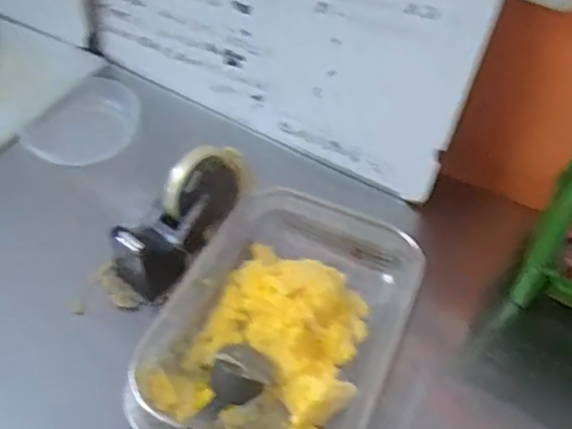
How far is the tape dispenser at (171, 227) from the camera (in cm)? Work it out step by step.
Edges: (236, 149), (119, 300)
Actual size ≈ 21.1 cm
Size in the image = sqrt((236 - 119)^2 + (300 - 149)^2) = 191 px
Focal length ≈ 580 px
Depth = focal length * actual size / size in the image = 580 * 21.1 / 191 = 64.1 cm
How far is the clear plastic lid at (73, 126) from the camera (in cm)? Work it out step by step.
Edges: (46, 160), (133, 91)
Actual size ≈ 15.6 cm
Size in the image = sqrt((133 - 46)^2 + (160 - 91)^2) = 111 px
Depth = focal length * actual size / size in the image = 580 * 15.6 / 111 = 81.5 cm
